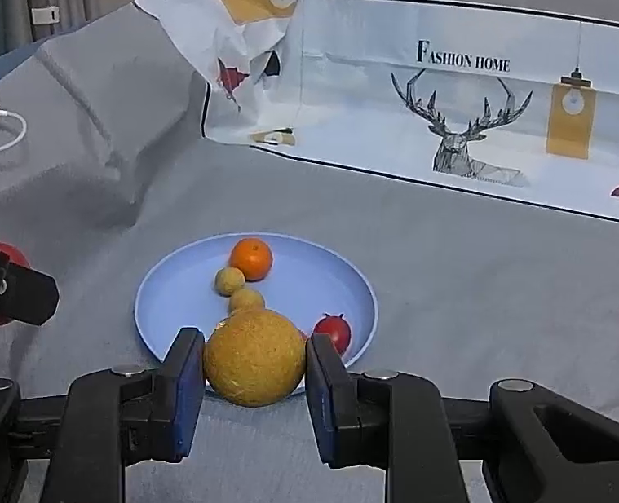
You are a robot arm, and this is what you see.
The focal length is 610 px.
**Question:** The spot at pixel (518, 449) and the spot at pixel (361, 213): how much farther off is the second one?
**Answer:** about 574 mm

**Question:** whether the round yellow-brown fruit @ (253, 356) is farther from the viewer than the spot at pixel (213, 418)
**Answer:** no

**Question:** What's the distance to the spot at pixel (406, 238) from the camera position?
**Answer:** about 618 mm

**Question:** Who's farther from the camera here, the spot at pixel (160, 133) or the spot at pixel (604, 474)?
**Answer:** the spot at pixel (160, 133)

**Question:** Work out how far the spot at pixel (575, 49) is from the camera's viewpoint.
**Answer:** about 700 mm

